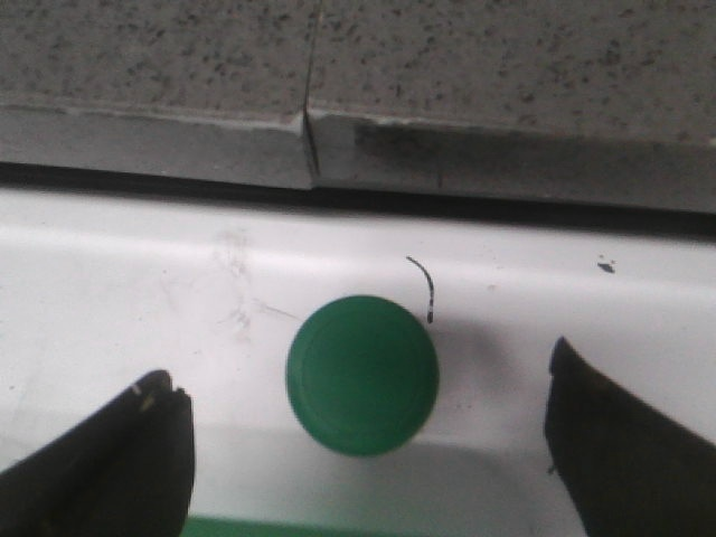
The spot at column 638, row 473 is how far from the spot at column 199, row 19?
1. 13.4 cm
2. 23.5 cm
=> 1.
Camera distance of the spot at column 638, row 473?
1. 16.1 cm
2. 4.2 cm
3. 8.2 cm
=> 3.
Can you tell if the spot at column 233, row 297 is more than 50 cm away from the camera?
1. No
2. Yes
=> 1.
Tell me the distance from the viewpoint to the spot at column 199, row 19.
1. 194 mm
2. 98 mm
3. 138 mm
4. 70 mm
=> 3.
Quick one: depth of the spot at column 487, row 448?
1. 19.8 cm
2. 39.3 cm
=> 1.
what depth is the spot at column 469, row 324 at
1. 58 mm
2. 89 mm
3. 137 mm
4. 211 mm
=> 4.
